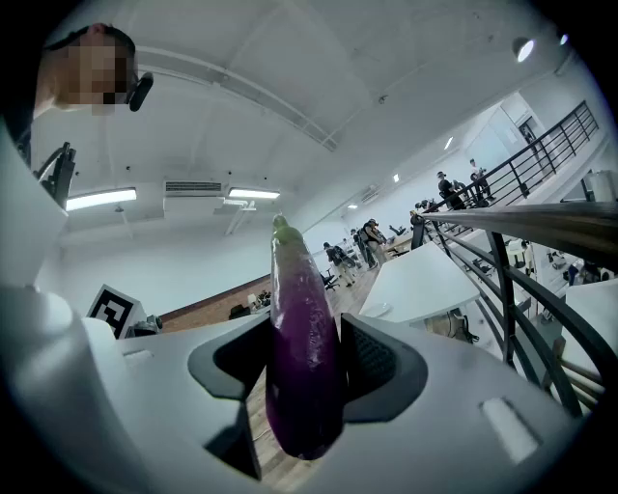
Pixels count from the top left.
please estimate depth for the spot at <337, 293>
Report lengths in m. A rough figure will do. Tell me briefly. Answer: About 4.3m from the camera.
Work out how far the spot at <337, 293> is from the spot at <221, 265>. Report lengths in m. A rough figure will do. Tell me briefly. Answer: It comes to 3.3m.
need distance the spot at <411, 253> to the spot at <346, 164>
Report lengths in m. A rough figure will do. Tell me briefly. Answer: I get 2.9m.
Of the spot at <192, 202> and the spot at <411, 253>, which lies nearer to the camera? Tell me briefly. Answer: The spot at <411, 253> is closer to the camera.
How far does the spot at <346, 164> lie from the point of view of this shot in m? A rough figure will do. Tell me briefly. Answer: I'd estimate 3.3m.
